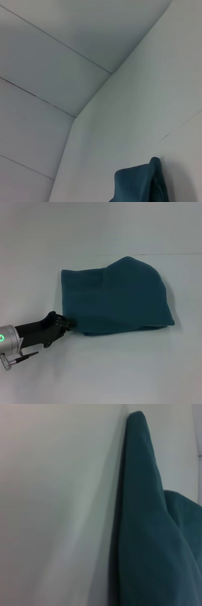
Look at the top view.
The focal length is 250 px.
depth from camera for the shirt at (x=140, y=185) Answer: 44.3 centimeters.
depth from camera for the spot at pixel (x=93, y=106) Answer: 117.9 centimeters.
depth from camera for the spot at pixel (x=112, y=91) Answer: 101.8 centimeters.
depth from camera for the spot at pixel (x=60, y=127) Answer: 130.2 centimeters.
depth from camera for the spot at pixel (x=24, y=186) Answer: 104.9 centimeters.
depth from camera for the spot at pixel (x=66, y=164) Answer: 109.0 centimeters.
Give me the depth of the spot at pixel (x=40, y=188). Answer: 107.7 centimeters.
